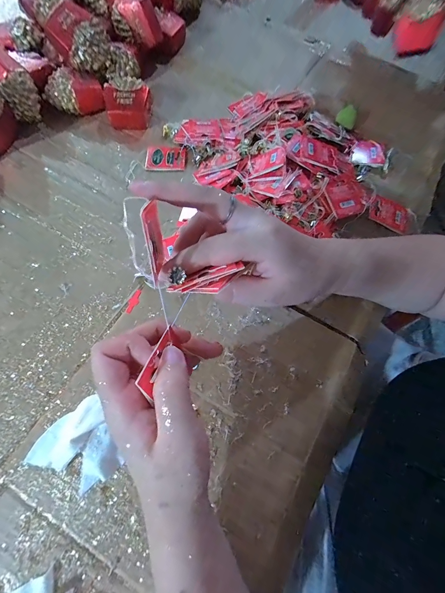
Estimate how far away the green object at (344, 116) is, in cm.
42.3
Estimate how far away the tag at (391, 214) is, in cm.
37.8
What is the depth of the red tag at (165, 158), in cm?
41.0
